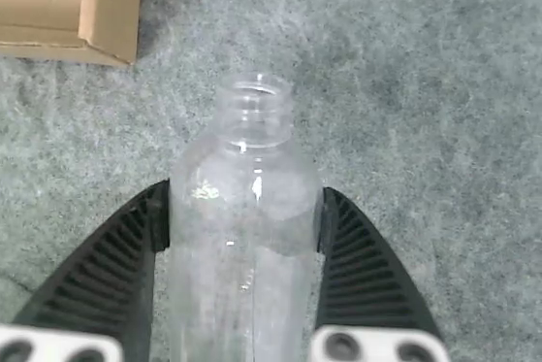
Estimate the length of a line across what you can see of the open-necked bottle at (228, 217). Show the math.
Real span ~ 4.5 cm
Endpoints: (169, 217), (320, 219)
Span in pixels = sqrt((320 - 169)**2 + (219 - 217)**2) = 151 px
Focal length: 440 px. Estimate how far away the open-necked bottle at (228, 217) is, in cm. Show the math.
Distance from the camera = focal length * real span / span in pixels = 440 * 4.5 / 151 = 13.1 cm
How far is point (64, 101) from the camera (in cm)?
19.3
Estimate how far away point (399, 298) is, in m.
0.088
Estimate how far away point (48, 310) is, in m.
0.081
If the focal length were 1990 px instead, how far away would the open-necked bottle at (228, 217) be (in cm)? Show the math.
Distance from the camera = focal length * real span / span in pixels = 1990 * 4.5 / 151 = 59.3 cm
